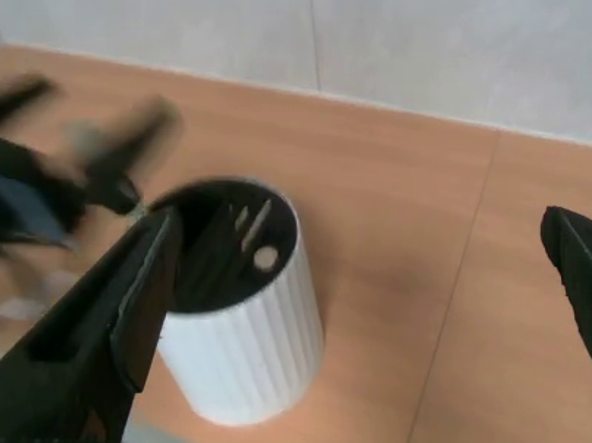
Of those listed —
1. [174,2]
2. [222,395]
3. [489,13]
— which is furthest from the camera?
[174,2]

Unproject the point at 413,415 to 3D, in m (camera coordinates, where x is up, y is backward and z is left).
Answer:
(-0.201, -0.482, -0.122)

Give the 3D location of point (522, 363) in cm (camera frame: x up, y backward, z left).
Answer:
(-15.6, -50.6, -24.9)

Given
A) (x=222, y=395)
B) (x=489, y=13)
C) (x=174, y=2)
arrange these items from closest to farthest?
(x=222, y=395) → (x=489, y=13) → (x=174, y=2)

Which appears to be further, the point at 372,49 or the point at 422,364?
the point at 372,49

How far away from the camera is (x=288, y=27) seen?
31.18 inches

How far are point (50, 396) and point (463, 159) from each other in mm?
732

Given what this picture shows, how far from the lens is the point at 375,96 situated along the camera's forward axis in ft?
2.654

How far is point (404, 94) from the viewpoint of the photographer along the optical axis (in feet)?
2.555

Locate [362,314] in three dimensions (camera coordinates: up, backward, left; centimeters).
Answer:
(-11.4, -57.6, -8.1)

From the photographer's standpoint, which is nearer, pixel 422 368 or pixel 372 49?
pixel 422 368

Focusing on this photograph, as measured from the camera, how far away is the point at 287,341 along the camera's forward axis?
1.379 ft

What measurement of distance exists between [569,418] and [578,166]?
15.44 inches

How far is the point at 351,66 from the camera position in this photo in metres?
0.790

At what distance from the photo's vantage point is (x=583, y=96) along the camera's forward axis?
650mm

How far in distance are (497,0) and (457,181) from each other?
0.254m

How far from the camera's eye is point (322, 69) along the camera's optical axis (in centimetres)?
82.0

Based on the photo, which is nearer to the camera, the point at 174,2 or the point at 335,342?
the point at 335,342

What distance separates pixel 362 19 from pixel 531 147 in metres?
0.325

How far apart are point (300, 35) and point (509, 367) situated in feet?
1.941

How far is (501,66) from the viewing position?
0.674 m

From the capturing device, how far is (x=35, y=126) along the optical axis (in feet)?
3.204

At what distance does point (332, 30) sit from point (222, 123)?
0.844 feet
